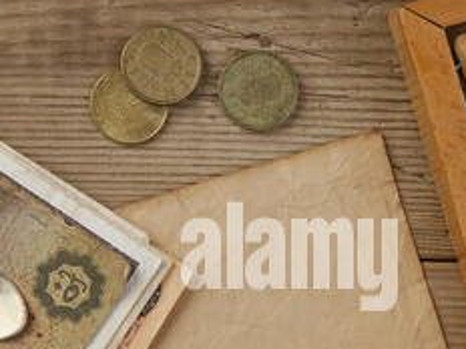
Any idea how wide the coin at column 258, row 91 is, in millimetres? My estimate is 25 mm.
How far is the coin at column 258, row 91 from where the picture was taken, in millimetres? 506 mm.
